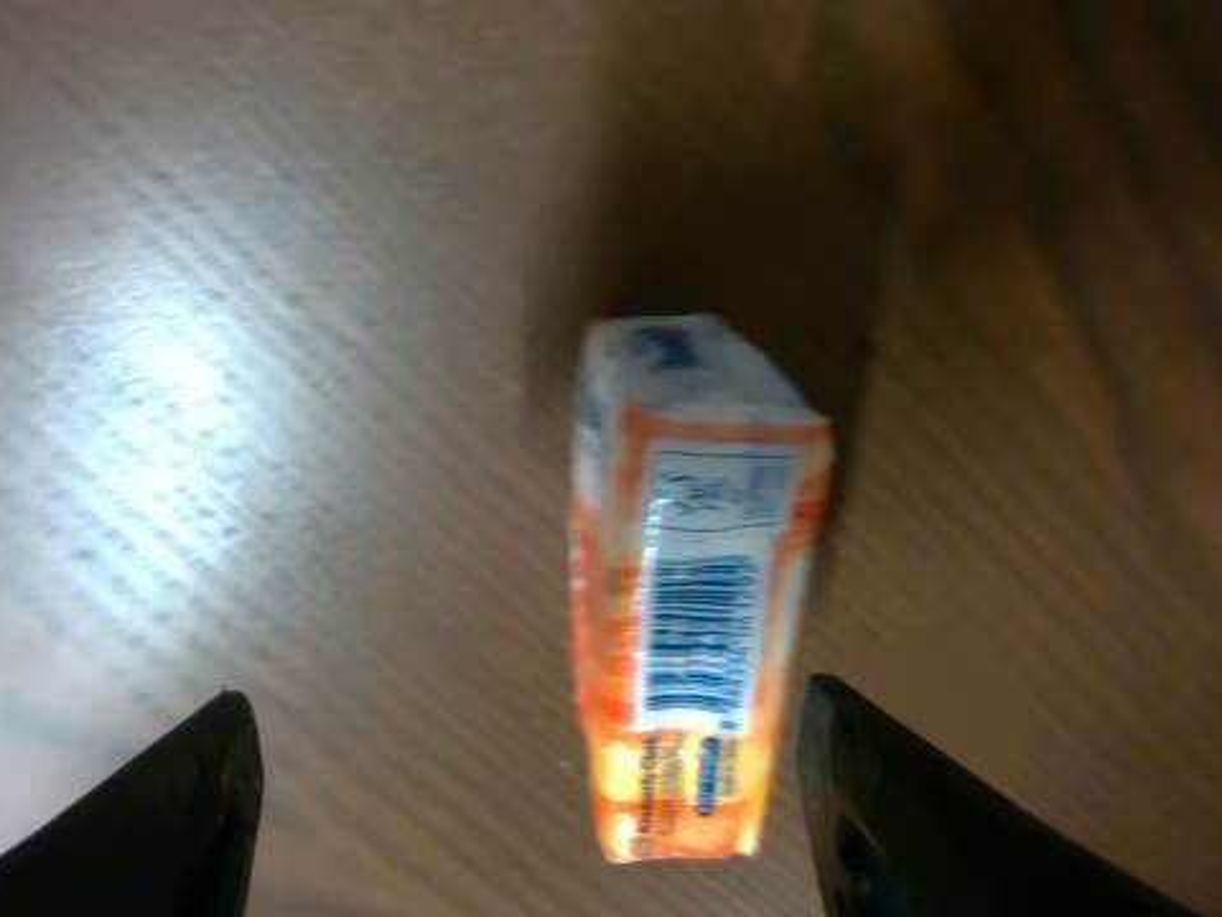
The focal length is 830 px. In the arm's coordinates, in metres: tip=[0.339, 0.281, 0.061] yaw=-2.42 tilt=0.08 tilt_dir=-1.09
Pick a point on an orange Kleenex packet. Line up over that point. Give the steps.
Orange Kleenex packet: at (703, 441)
Spot straight below the gripper: (506, 508)
Offset right in the image ≈ 0.023 m
Offset up in the image ≈ 0.033 m
Image right, in the arm's axes = (cos(yaw), sin(yaw)) = (cos(-2.42), sin(-2.42)) = (-0.751, -0.661)
Image up, in the arm's axes = (-sin(yaw), cos(yaw)) = (0.661, -0.751)
Move = offset right × image right + offset up × image up = 0.023 × (-0.751, -0.661) + 0.033 × (0.661, -0.751) = (0.005, -0.040) m
New position = tip + move = (0.339, 0.281) + (0.005, -0.040) = (0.344, 0.241) m
Distance to move = √(0.005² + (-0.040)²) = 0.040 m
Lined up already (within 0.02 m)? 0.040 ≥ 0.02, so no
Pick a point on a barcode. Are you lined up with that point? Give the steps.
Barcode: at (703, 587)
Spot straight below the gripper: (506, 508)
Offset right in the image ≈ 0.025 m
Offset up in the image ≈ 0.013 m (as if seen from straight overhead; perspective puts the point's pixel below the landing spot)
Image right, in the arm's axes = (cos(yaw), sin(yaw)) = (cos(-2.42), sin(-2.42)) = (-0.751, -0.661)
Image up, in the arm's axes = (-sin(yaw), cos(yaw)) = (0.661, -0.751)
Move = offset right × image right + offset up × image up = 0.025 × (-0.751, -0.661) + 0.013 × (0.661, -0.751) = (-0.010, -0.026) m
New position = tip + move = (0.339, 0.281) + (-0.010, -0.026) = (0.329, 0.255) m
Distance to move = √((-0.010)² + (-0.026)²) = 0.028 m
Lined up (within 0.02 m)? 0.028 ≥ 0.02, so no
